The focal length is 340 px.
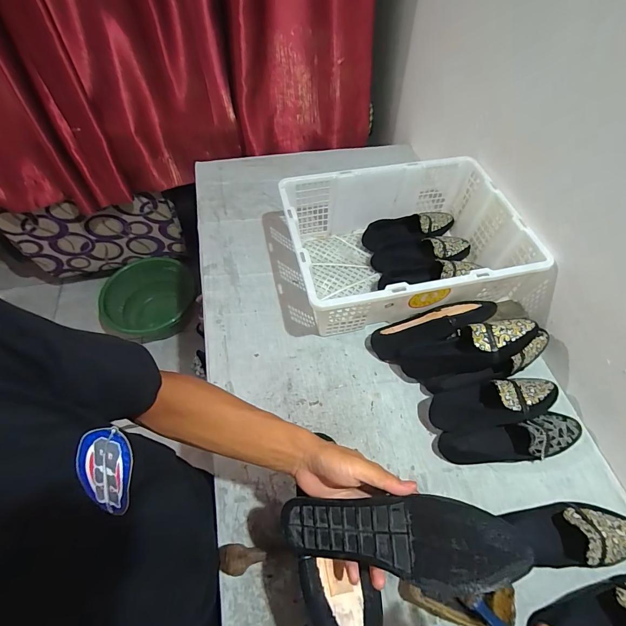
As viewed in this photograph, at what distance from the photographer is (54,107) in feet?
3.048

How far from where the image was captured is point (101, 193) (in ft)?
3.708

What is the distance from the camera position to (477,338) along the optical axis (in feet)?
2.042

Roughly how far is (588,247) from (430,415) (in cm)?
39.2

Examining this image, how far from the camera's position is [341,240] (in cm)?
88.3

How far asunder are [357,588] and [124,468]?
26.8 centimetres

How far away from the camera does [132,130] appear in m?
1.063

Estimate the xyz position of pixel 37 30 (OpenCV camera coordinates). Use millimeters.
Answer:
(-659, -677, 823)

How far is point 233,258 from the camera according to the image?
32.79 inches

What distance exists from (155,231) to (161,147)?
387 mm

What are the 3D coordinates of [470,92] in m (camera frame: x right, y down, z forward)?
(0.541, -0.759, 1.185)

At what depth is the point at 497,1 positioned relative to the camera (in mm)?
926

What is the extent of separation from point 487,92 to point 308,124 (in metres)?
0.607

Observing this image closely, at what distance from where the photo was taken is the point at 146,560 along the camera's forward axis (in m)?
0.285

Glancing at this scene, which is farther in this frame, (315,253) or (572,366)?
(315,253)

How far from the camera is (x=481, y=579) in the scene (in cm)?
30.4

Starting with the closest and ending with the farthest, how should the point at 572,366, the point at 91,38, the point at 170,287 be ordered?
1. the point at 572,366
2. the point at 91,38
3. the point at 170,287

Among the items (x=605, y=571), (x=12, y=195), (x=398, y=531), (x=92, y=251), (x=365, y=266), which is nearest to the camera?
(x=398, y=531)

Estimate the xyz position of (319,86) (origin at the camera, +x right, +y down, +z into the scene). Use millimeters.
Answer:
(22, -728, 1107)

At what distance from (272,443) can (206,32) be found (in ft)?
3.511

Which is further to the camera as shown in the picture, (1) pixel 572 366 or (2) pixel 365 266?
(2) pixel 365 266

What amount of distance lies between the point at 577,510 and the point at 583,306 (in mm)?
340
